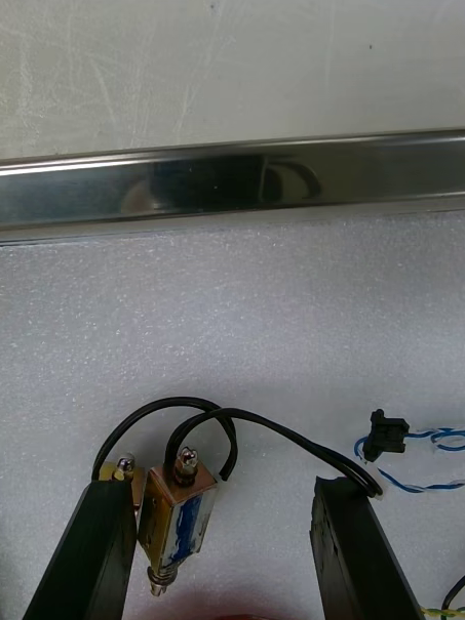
Q: Find the distance between the spot at (5, 375) and the camera. Roughly is fine.
A: approximately 11cm
Q: What's the spatial distance between the spot at (396, 254) and the spot at (408, 393)? Roughly is fine.
A: approximately 4cm
Q: The spot at (331, 453) closer than 5cm to the lens?
A: no
Q: i need the depth for the spot at (408, 393)
Roughly is fine.
A: approximately 12cm
Q: What is the depth value of the spot at (396, 254)? Roughly is fine.
A: approximately 11cm
Q: Check whether the distance from the camera to the spot at (239, 164) is below 20cm.
A: yes
Q: Estimate depth: the spot at (250, 72). Roughly is fine.
A: approximately 9cm
Q: What's the camera's distance to the spot at (121, 195)? Roughly is fine.
A: approximately 7cm
